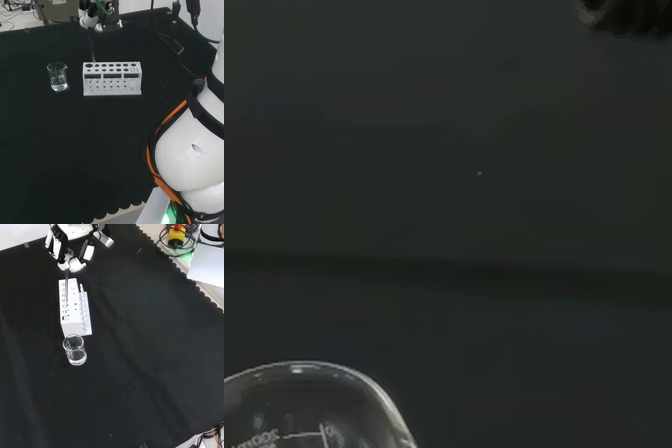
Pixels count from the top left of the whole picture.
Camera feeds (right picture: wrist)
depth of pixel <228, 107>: 63.9 cm
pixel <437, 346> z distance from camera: 48.0 cm
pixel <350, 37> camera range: 68.6 cm
